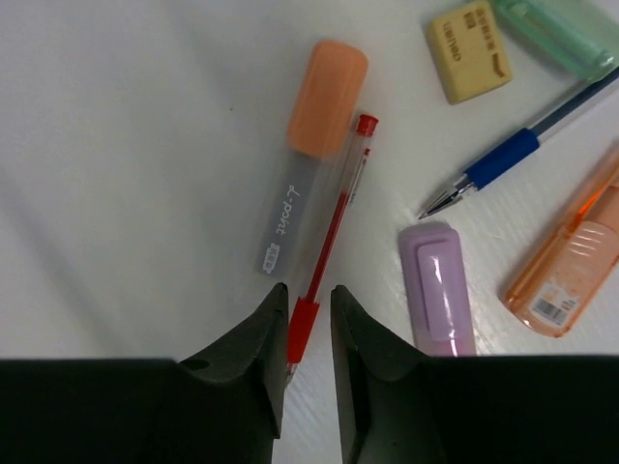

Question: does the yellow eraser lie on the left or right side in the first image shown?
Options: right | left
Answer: right

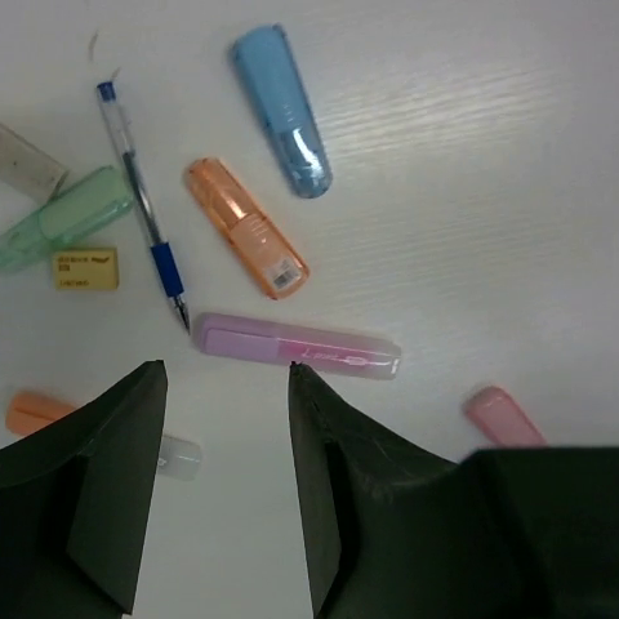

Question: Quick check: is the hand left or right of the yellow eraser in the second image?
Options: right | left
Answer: right

